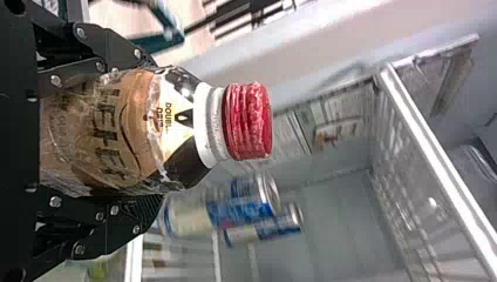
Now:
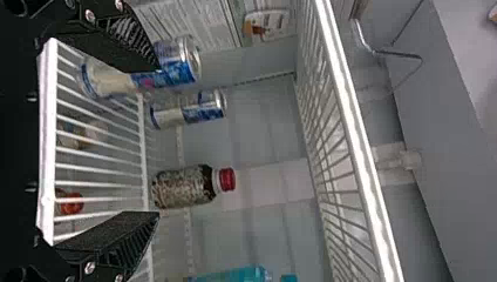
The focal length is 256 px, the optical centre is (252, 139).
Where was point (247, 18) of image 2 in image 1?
[319, 132]
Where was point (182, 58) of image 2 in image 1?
[262, 198]
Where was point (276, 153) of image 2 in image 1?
[363, 263]
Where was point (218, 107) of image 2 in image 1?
[295, 223]
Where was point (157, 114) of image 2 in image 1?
[231, 233]
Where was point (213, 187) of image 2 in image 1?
out of view
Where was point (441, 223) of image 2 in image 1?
out of view
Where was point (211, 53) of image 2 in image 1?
[281, 164]
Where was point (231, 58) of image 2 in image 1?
[301, 164]
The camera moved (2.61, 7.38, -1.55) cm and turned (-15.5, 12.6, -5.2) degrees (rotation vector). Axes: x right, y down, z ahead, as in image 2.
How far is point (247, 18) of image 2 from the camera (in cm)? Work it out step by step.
Same point in image 1: (319, 132)
Lens distortion: small
Without the rotation = (319, 132) rotated by (15.5, -12.6, 5.2) degrees = (266, 65)
Shift in y = 65 - 18 = 47 px
Pixels from centre = 65 - 139 = -74 px
Depth = (focal length * move down - pixels from centre * move ahead) / shift = (256 * 7.38 - (-74) * (-1.55)) / 47 = (1889.28 - 114.7) / 47 = 1774.58 / 47 = 37.8 cm
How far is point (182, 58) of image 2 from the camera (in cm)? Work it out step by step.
Same point in image 1: (262, 198)
Lens distortion: small
Without the rotation = (262, 198) rotated by (15.5, -12.6, 5.2) degrees = (203, 126)
Shift in y = 126 - 58 = 68 px
Pixels from centre = 126 - 139 = -13 px
Depth = (focal length * move down - pixels from centre * move ahead) / shift = (256 * 7.38 - (-13) * (-1.55)) / 68 = (1889.28 - 20.15) / 68 = 1869.13 / 68 = 27.5 cm
